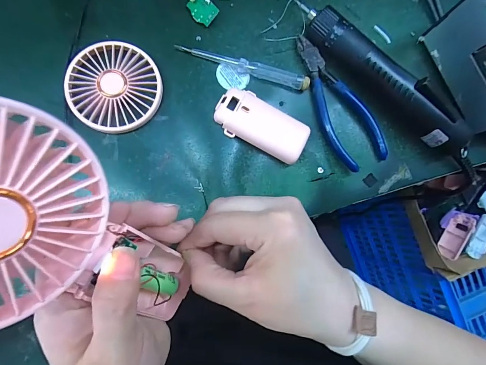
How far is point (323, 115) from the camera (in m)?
0.310
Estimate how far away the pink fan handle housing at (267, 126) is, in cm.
30.2
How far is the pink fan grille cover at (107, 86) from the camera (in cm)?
29.2
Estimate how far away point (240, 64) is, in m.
0.302
